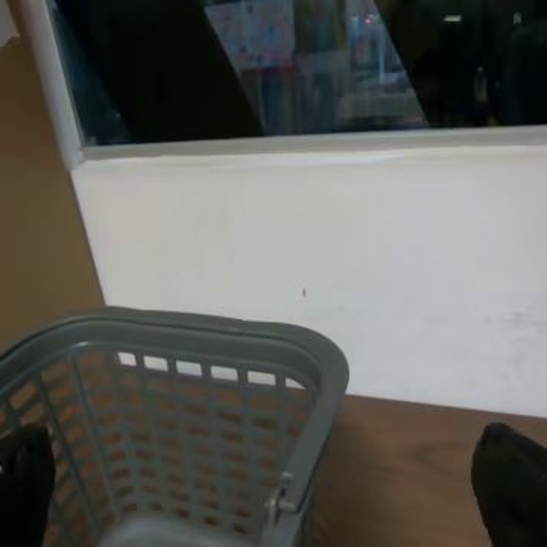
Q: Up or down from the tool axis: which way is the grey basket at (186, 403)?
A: down
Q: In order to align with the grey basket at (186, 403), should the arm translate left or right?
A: left
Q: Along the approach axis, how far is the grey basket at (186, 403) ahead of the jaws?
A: around 27.7 centimeters
